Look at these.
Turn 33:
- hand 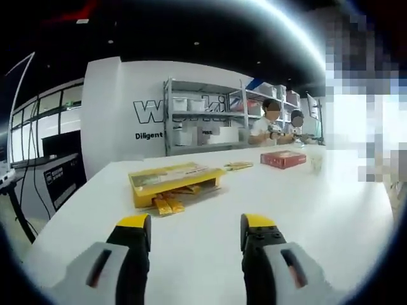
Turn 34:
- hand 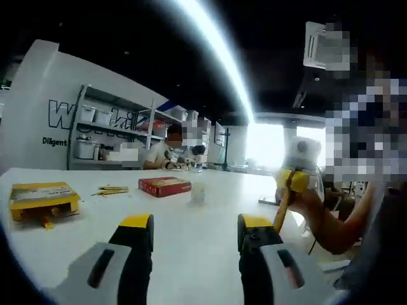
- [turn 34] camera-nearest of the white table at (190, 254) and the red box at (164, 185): white table
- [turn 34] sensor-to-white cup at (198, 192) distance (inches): 20.1
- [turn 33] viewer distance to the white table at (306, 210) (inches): 8.1
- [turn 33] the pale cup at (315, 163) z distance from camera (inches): 16.2
